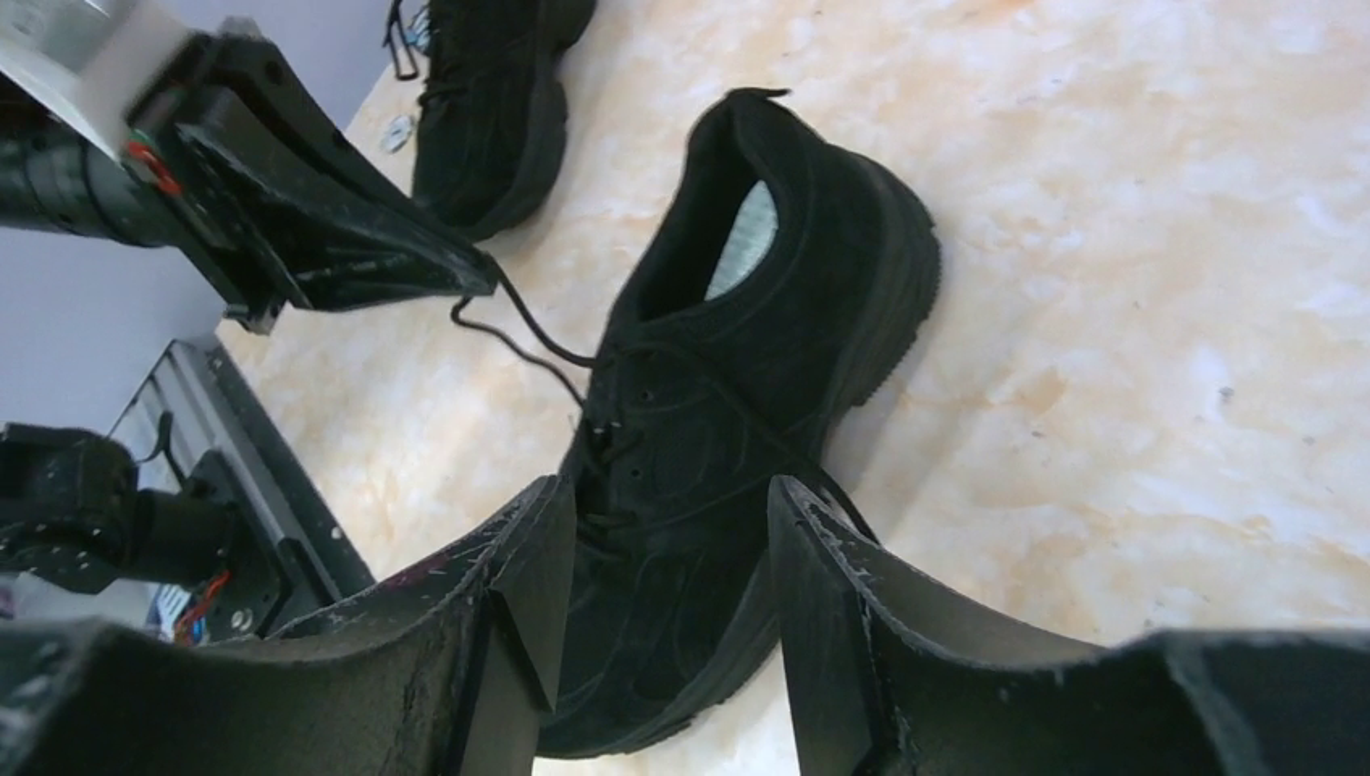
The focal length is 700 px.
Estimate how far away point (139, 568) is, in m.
0.461
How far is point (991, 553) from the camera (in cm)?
25.8
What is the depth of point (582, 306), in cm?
41.8
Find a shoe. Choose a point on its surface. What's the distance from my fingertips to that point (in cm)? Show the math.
Where the fingertips would meet: pixel (666, 489), depth ~ 14.9 cm
Shoe: pixel (491, 120), depth ~ 44.1 cm
Ahead = object depth - fingertip depth = 44.1 - 14.9 = 29.2 cm
Right of the fingertips ~ -11.9 cm
Down from the fingertips ~ -19.3 cm
Distance = sqrt(ahead**2 + right**2 + down**2) = sqrt(29.2**2 + (-11.9)**2 + (-19.3)**2) = 37.0 cm
